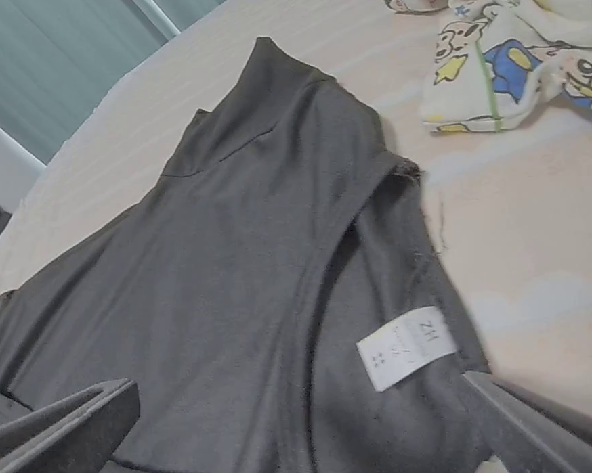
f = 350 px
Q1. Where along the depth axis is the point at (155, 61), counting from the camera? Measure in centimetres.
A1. 100.2 centimetres

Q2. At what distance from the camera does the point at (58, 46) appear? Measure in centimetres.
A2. 145.7 centimetres

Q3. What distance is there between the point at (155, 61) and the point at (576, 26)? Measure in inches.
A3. 45.4 inches

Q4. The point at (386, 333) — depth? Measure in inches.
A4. 4.9 inches

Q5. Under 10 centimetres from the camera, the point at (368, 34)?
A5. No

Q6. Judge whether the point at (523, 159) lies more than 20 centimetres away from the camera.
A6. No

